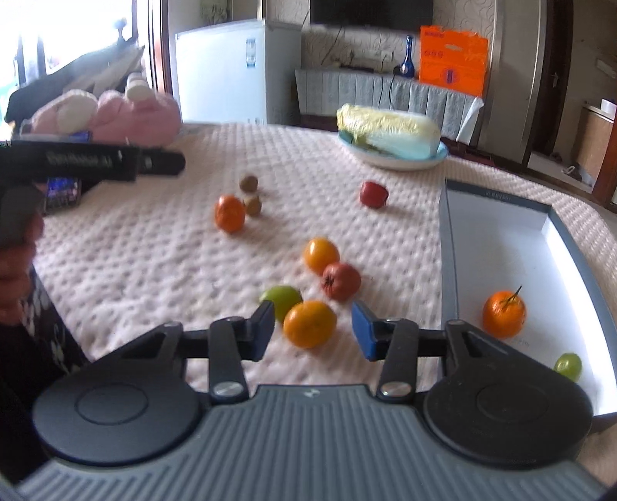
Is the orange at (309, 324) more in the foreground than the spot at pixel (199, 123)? yes
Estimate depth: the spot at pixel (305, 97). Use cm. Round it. 182 cm
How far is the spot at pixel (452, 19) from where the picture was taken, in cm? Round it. 140 cm
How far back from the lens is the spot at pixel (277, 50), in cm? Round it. 161 cm
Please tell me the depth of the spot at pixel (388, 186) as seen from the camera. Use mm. 402 mm
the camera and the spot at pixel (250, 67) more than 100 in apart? no
